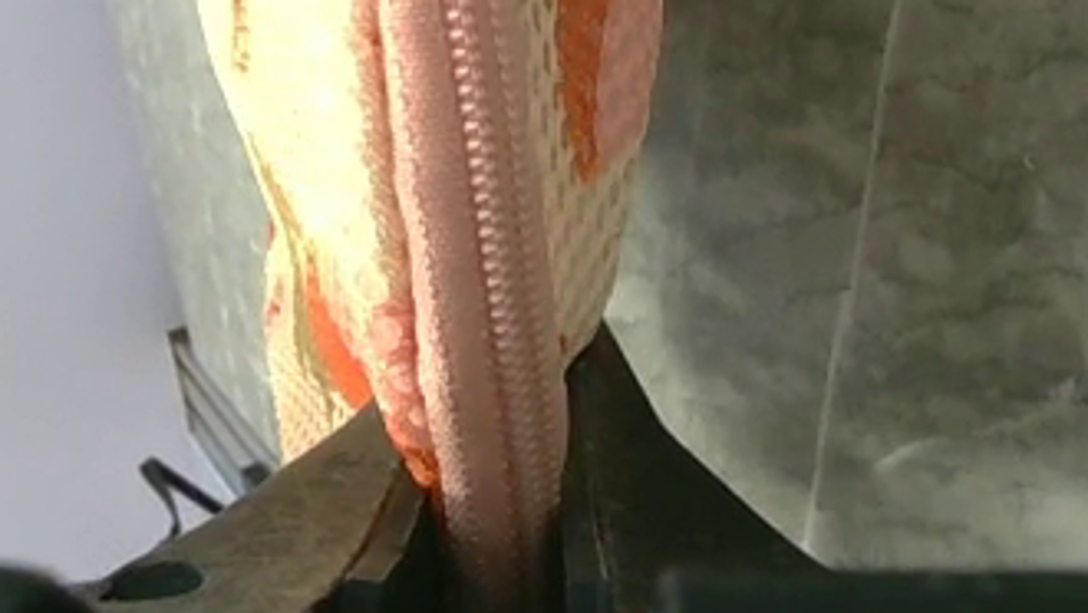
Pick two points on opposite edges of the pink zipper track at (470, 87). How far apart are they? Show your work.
Real size ≈ 1.1 cm
Endpoints: (389, 99), (526, 80)
Size in the image = √((526 - 389)² + (99 - 80)²) = 138 px
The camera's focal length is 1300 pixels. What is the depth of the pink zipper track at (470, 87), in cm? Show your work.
Distance from the camera = focal length · real size / size in the image = 1300 · 1.1 / 138 = 10.4 cm
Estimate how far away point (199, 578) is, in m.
0.074
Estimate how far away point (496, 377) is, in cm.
10.4
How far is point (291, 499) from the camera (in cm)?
9.1
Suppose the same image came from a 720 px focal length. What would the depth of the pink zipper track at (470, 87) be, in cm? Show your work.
Distance from the camera = focal length · real size / size in the image = 720 · 1.1 / 138 = 5.7 cm
